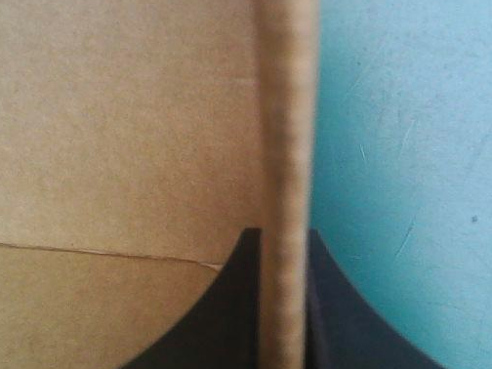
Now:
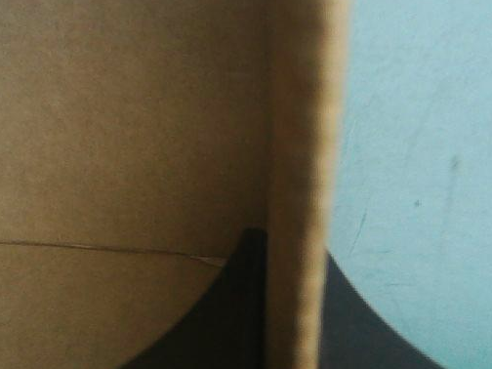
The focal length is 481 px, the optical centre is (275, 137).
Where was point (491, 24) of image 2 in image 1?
out of view
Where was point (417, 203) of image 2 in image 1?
[474, 219]
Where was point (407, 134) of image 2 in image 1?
[472, 140]
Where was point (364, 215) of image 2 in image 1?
[411, 224]
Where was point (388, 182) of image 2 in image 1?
[442, 191]
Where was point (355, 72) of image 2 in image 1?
[418, 66]
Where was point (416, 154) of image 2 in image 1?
[480, 164]
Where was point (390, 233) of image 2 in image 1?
[439, 248]
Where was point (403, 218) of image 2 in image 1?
[456, 233]
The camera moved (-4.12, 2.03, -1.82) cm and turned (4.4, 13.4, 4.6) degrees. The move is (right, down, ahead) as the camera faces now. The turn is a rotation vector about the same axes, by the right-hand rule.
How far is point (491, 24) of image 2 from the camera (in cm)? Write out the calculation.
In image 1: out of view, so can't triangulate
Depth ~ 34.1 cm
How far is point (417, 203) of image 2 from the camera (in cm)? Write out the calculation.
In image 1: (474, 219)
Lens distortion: small
Without the rotation = (474, 219) rotated by (-4.4, -13.4, -4.6) degrees = (361, 240)
Disparity in x = 361 - 417 = -56 px
Pixels from centre = 361 - 275 = 86 px
Depth = (focal length * move right - pixels from centre * move ahead) / disparity = (481 * (-4.12) - 86 * (-1.82)) / (-56) = (-1981.72 - (-156.52)) / (-56) = -1825.2 / (-56) = 32.6 cm
